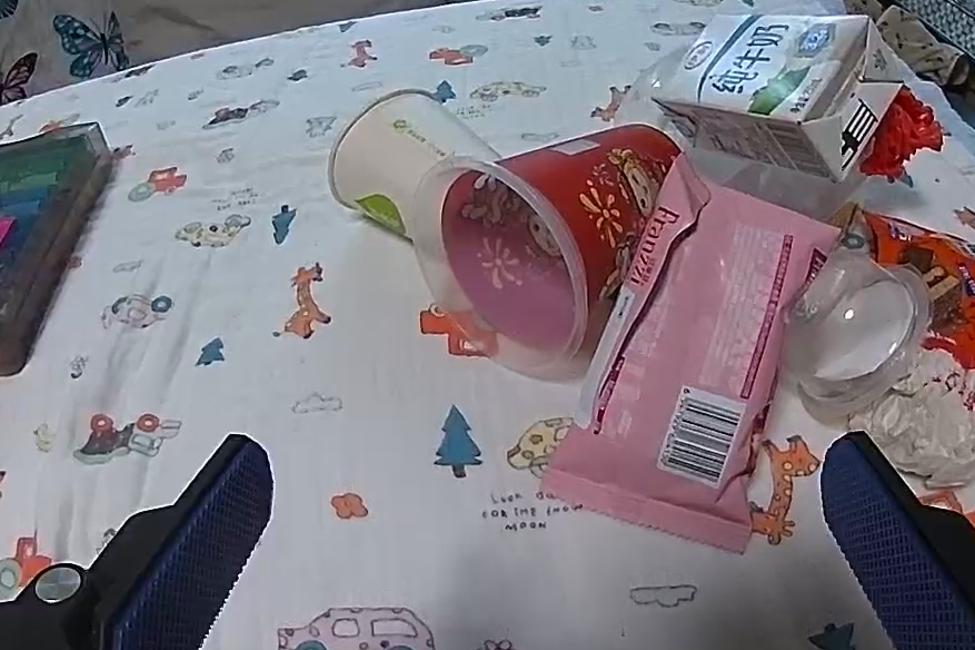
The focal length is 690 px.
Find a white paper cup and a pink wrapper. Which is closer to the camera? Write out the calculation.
White paper cup: pixel (382, 159), depth ≈ 32.5 cm
Pink wrapper: pixel (694, 360), depth ≈ 22.3 cm
Compare the depths: 22.3 < 32.5
Answer: pink wrapper
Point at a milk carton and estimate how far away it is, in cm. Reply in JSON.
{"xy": [777, 92], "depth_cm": 27.0}
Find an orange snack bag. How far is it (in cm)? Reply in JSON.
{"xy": [961, 293], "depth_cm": 27.1}
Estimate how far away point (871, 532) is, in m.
0.09
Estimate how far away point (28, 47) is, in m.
1.02
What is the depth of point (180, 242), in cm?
37.0
